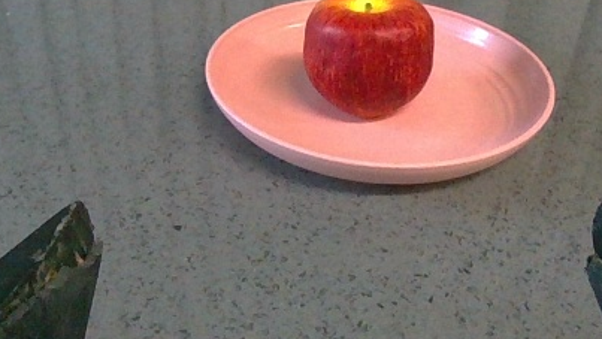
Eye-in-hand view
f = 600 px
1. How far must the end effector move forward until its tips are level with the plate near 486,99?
22.2 centimeters
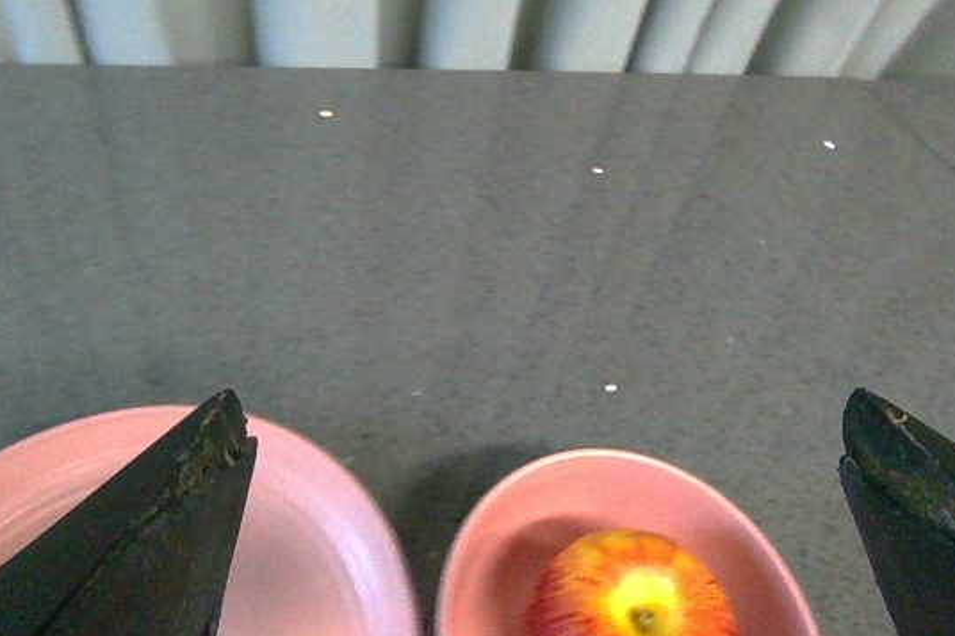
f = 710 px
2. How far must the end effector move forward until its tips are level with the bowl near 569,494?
12.3 centimeters
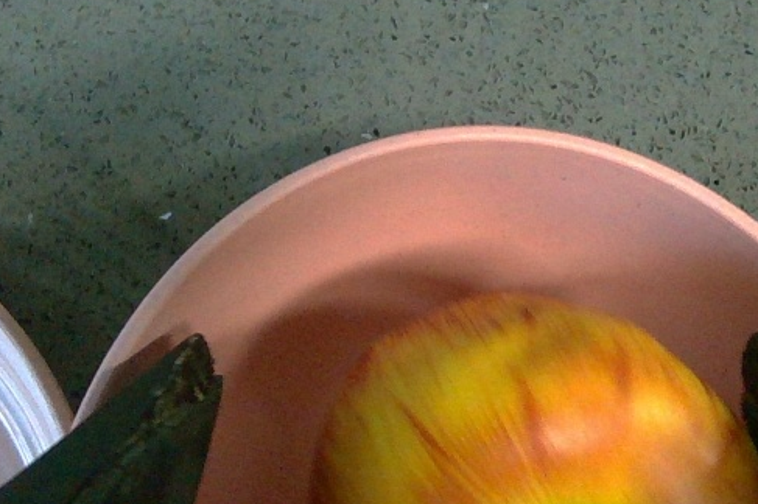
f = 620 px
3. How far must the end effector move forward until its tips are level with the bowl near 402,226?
2.7 centimeters
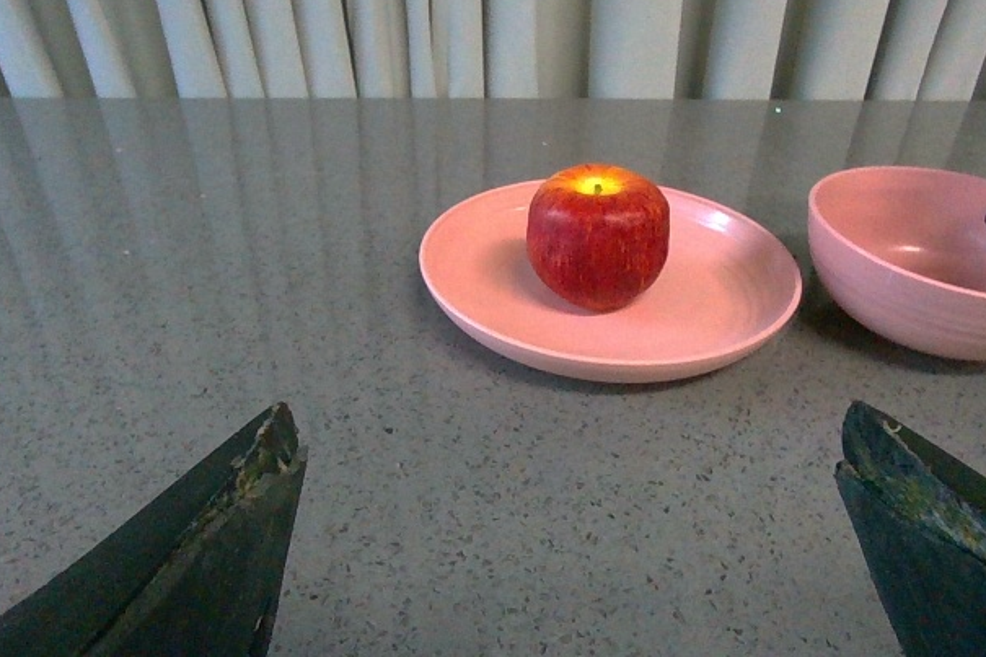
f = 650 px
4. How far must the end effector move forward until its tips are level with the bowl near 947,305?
14.8 centimeters
